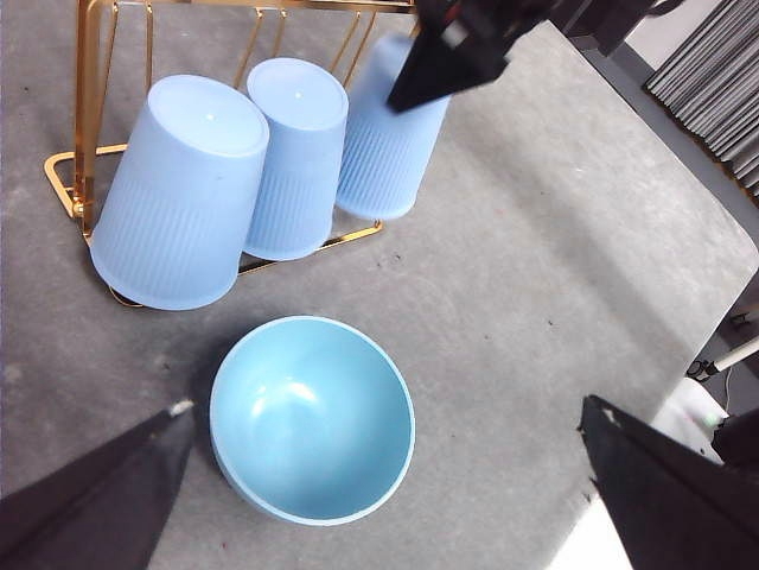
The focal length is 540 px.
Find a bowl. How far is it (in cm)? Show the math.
Pixel: (311, 418)
Opposite edges: (209, 421), (414, 421)
Size in the image = 414 - 209 = 205 px
Physical size ≈ 12.0 cm
Depth = focal length * physical size / size in the image = 540 * 12.0 / 205 = 31.6 cm
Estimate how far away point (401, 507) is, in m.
0.355
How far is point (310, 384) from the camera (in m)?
0.356
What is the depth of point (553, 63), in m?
0.857
